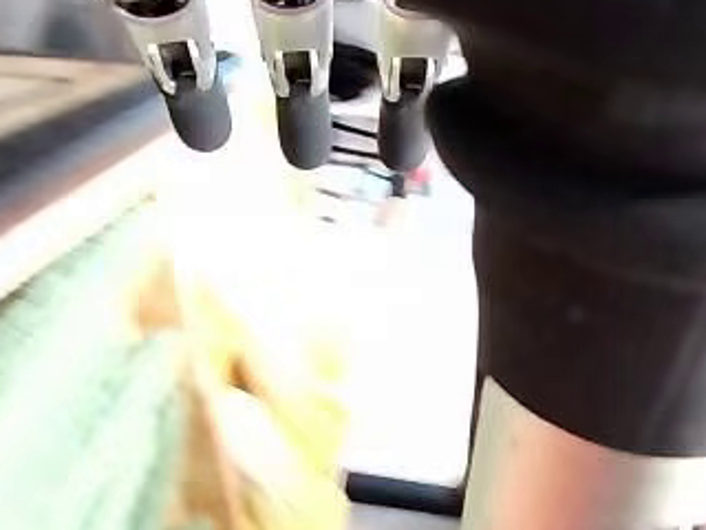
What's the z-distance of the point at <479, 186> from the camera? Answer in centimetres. 8.2 cm
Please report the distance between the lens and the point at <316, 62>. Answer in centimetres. 17.5 cm
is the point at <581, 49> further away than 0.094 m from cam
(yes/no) No
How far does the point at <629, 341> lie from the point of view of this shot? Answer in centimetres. 8.0 cm
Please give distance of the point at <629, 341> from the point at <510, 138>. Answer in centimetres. 2.9 cm
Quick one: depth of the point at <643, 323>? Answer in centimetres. 8.1 cm
